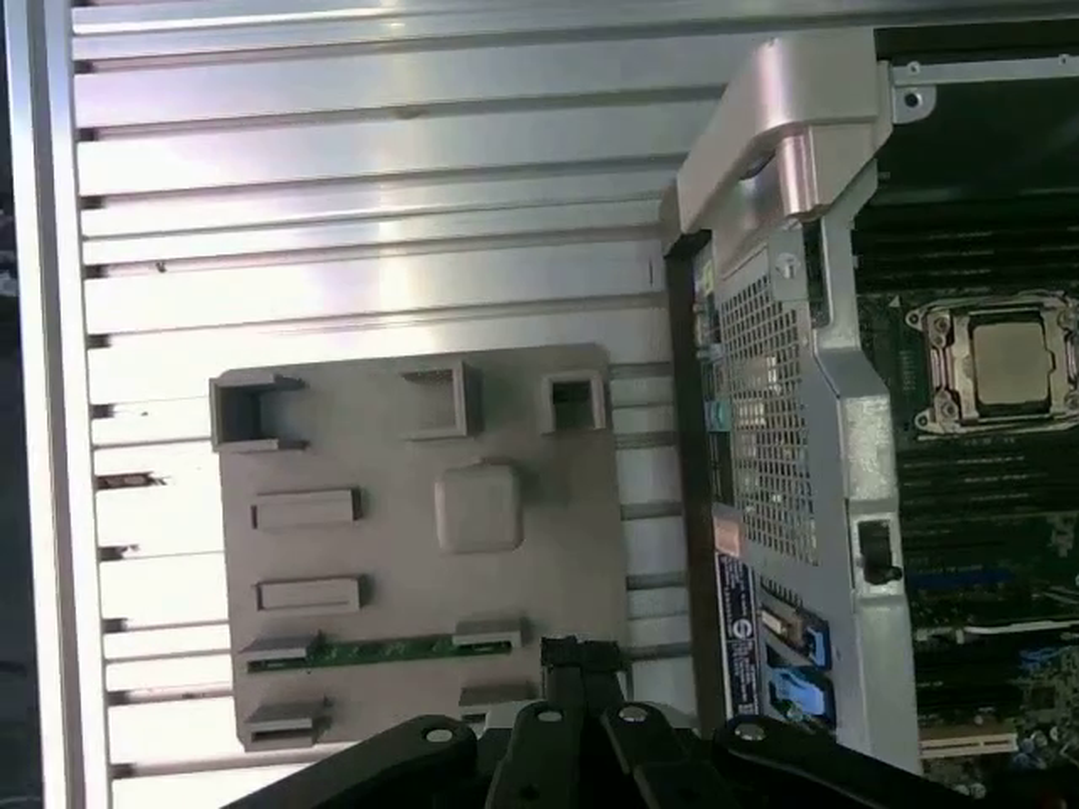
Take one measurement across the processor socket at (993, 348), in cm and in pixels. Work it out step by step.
Actual span: about 7.2 cm
Edge pixels: (991, 297), (998, 429)
Span in pixels = sqrt((998 - 991)^2 + (429 - 297)^2) = 132 px
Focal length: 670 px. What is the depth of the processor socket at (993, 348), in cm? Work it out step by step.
Distance from the camera = focal length * actual span / span in pixels = 670 * 7.2 / 132 = 36.5 cm
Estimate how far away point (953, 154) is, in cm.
29.6
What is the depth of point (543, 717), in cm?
11.8
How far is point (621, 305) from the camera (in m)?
0.378
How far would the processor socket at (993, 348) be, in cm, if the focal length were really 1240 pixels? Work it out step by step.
Distance from the camera = focal length * actual span / span in pixels = 1240 * 7.2 / 132 = 67.6 cm
